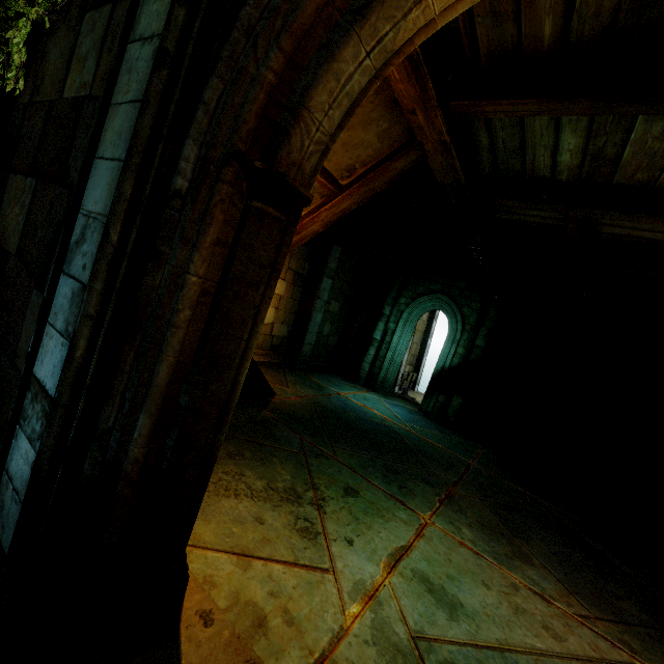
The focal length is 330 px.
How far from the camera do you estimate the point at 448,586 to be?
3.88m

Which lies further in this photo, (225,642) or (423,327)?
(423,327)

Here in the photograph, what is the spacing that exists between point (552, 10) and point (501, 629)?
5.55m

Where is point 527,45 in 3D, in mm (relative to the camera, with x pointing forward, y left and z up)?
(2617, -1542, 2261)

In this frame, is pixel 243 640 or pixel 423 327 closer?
pixel 243 640

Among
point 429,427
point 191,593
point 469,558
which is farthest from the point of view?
point 429,427

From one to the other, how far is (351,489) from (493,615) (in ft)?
7.40

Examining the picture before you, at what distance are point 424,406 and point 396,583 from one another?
29.7ft

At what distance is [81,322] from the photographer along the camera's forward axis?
1678 millimetres

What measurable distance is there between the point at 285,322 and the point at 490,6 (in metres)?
9.82

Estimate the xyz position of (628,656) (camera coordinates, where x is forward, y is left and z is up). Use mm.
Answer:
(3811, -3400, -3721)

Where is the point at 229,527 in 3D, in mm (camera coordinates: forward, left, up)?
(3584, 1103, -2111)

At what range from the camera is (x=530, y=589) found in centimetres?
436

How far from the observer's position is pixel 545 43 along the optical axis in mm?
2551

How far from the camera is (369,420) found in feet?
29.9

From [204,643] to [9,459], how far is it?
1.59 meters

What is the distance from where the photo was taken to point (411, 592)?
11.8 feet

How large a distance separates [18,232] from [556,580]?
7.86 metres

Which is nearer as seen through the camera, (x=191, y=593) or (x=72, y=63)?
(x=191, y=593)

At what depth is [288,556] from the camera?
3.48m

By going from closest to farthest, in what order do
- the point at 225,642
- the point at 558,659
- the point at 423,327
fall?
1. the point at 225,642
2. the point at 558,659
3. the point at 423,327

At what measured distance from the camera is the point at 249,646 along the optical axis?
1903 mm

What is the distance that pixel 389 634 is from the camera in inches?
119
